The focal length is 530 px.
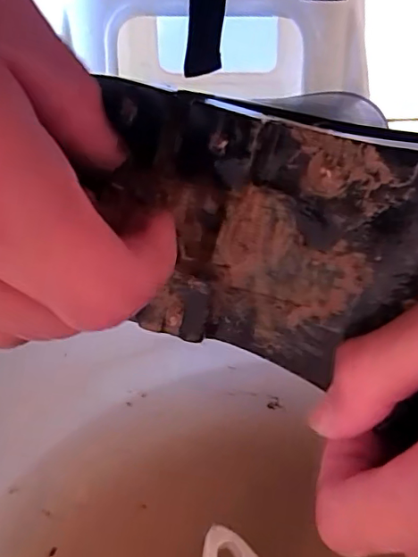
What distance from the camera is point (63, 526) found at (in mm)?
245

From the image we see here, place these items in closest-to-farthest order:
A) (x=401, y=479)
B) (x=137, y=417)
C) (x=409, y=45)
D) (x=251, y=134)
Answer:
1. (x=401, y=479)
2. (x=251, y=134)
3. (x=137, y=417)
4. (x=409, y=45)

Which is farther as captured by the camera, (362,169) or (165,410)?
(165,410)

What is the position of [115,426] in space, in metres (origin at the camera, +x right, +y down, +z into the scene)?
(-0.046, 0.074, 0.272)

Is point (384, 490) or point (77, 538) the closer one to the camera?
point (384, 490)

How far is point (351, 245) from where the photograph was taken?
0.154 m

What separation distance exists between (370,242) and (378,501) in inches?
2.73

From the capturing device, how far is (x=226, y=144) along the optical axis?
0.490 ft

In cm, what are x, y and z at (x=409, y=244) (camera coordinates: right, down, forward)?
(5.8, -1.0, 14.9)

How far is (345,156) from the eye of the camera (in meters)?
0.150

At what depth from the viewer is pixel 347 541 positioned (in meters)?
0.142

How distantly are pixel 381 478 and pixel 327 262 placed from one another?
61 millimetres

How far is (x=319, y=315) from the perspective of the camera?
16.0cm

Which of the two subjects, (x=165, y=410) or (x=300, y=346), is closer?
(x=300, y=346)

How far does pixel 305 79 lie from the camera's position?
382 millimetres

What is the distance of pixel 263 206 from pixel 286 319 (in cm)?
3.6

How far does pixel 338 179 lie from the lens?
0.152 metres

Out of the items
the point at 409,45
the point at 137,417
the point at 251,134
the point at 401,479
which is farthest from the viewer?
the point at 409,45

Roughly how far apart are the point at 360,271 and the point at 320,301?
0.015 metres

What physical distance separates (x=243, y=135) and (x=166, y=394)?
17.0cm

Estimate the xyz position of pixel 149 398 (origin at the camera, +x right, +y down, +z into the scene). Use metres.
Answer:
(-0.030, 0.062, 0.280)

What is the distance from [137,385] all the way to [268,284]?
138 millimetres

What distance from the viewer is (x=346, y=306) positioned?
0.156 m
